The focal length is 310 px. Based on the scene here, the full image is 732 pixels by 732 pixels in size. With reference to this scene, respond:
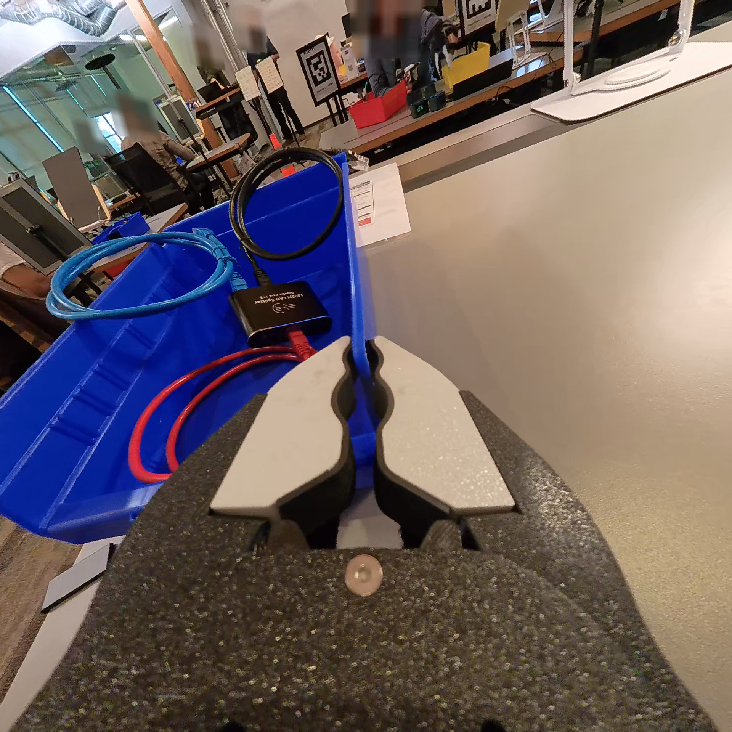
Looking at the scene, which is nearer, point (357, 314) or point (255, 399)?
point (255, 399)

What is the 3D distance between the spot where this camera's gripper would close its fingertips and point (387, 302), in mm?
157

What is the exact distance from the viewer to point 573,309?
0.706 feet

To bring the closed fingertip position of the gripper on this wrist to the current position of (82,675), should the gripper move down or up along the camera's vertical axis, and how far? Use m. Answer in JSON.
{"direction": "down", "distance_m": 0.053}

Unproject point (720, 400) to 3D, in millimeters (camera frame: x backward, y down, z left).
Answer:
(-150, 17, -173)

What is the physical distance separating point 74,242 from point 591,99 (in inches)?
75.14

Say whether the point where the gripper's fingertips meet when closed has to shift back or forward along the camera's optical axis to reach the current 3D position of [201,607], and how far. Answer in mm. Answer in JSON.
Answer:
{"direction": "back", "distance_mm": 98}

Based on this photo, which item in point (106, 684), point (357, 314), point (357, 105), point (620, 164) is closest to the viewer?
point (106, 684)

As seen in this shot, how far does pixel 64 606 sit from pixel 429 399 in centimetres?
27.1

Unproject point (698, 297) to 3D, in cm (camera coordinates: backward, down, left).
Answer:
(-19.0, -4.2, -20.5)

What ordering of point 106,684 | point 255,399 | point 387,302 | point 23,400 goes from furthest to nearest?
point 387,302 > point 23,400 > point 255,399 > point 106,684

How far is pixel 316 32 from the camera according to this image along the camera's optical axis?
15.463 feet

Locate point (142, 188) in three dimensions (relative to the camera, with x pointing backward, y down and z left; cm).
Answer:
(-314.8, -182.3, 229.2)

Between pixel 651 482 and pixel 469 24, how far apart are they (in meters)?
3.10

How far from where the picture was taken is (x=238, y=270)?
35.5 cm

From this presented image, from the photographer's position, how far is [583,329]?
0.20 meters

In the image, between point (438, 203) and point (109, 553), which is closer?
point (109, 553)

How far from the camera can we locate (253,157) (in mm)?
3795

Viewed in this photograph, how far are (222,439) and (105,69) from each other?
7.59m

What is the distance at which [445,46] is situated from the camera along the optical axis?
5.135 feet

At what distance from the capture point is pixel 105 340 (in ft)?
0.76

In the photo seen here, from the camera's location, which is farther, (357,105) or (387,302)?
(357,105)

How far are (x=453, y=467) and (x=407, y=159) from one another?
2.018ft

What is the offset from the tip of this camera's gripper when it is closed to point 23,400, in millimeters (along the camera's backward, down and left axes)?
(-35, 30, 199)

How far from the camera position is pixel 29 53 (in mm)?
4392

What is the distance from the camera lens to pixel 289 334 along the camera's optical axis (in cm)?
25.4
